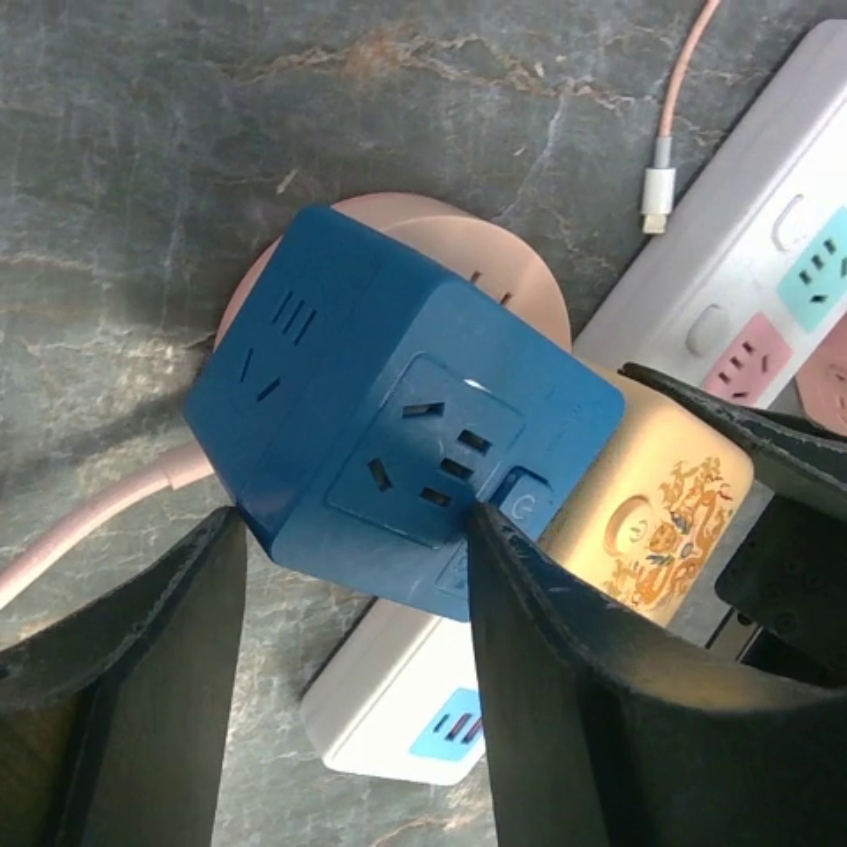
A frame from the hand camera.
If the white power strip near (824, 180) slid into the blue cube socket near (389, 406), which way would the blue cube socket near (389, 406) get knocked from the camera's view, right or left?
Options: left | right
left
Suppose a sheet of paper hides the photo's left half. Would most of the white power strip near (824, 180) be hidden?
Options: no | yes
no
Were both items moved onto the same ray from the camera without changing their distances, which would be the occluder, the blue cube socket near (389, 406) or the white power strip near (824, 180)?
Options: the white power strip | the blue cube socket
the blue cube socket
